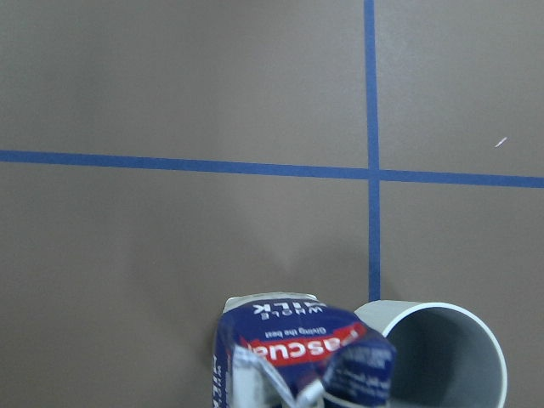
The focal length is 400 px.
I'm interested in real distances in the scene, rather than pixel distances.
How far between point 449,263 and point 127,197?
0.913ft

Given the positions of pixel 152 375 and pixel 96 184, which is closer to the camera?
pixel 152 375

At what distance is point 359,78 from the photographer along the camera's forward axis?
36.2 centimetres

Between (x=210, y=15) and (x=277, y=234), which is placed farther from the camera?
(x=210, y=15)

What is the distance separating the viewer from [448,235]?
1.120 ft

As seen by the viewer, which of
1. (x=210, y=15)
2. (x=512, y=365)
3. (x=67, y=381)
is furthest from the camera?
(x=210, y=15)

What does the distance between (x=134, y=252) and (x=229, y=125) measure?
134 millimetres

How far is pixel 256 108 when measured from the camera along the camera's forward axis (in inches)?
13.84

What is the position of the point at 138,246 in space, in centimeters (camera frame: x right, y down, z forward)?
(-11.0, 3.3, 32.5)

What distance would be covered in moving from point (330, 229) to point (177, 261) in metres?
0.13

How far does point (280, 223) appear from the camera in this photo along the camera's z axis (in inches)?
13.17

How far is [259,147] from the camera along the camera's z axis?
345 millimetres

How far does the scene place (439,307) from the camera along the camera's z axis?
23.8 cm

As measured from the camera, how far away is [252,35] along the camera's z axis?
0.36m

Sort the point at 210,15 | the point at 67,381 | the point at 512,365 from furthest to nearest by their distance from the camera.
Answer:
the point at 210,15 → the point at 512,365 → the point at 67,381

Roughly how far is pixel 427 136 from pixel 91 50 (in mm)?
311

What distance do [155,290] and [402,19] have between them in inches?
13.10

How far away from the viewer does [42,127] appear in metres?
0.34

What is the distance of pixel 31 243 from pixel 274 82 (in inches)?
9.70

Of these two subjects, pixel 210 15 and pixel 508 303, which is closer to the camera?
pixel 508 303

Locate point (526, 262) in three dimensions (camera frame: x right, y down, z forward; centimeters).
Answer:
(22.0, 4.8, 34.1)

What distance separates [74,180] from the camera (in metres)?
0.33

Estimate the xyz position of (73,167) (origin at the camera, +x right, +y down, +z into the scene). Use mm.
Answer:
(-168, -32, 333)
